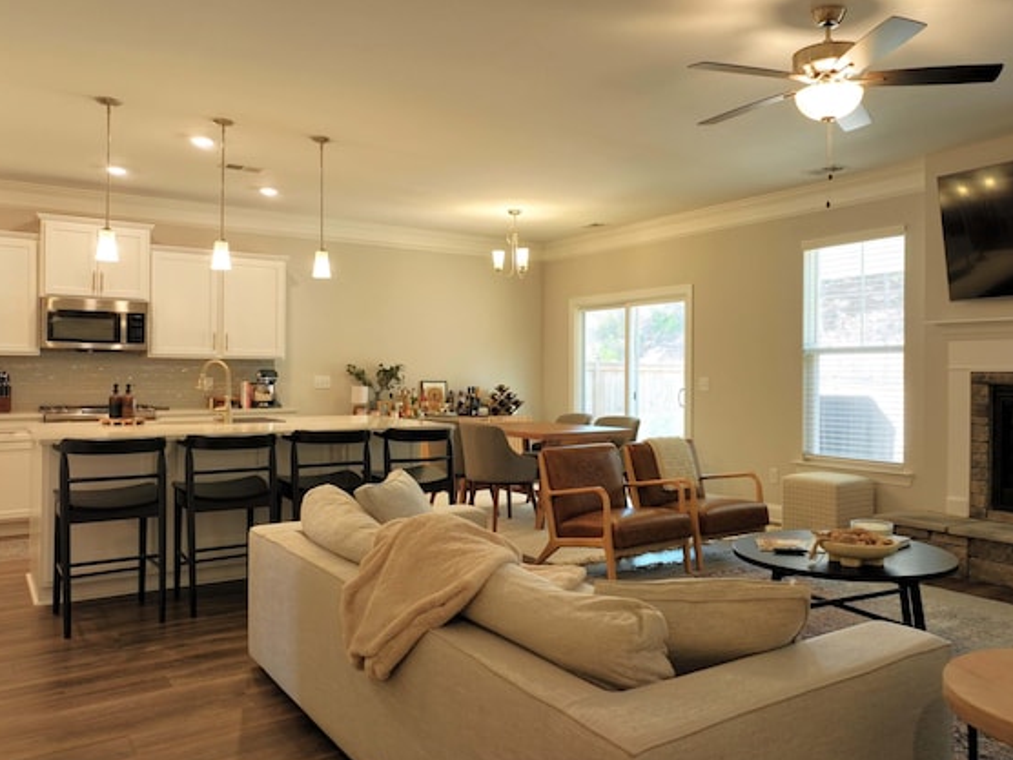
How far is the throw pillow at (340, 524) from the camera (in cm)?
280.9
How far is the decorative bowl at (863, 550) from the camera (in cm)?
334.2
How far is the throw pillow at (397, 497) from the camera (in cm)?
302.9
